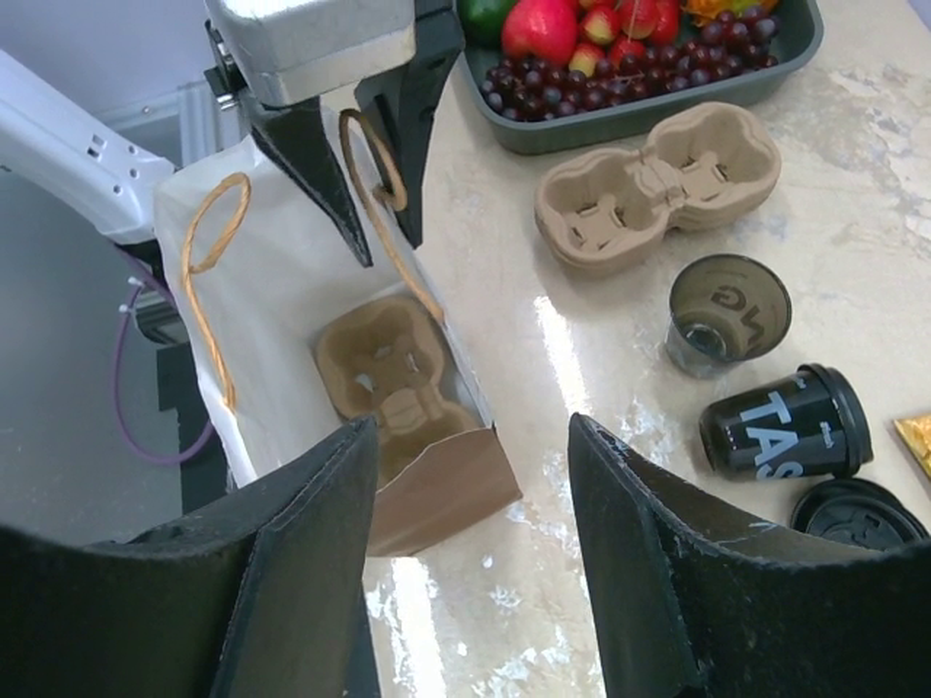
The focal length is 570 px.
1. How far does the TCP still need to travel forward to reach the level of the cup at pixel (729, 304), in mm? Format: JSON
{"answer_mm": 270}
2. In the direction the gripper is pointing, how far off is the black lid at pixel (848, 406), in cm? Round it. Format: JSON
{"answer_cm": 15}
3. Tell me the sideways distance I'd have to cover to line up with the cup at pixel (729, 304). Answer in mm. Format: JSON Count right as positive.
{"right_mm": 220}
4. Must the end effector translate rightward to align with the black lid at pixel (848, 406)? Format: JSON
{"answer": true}
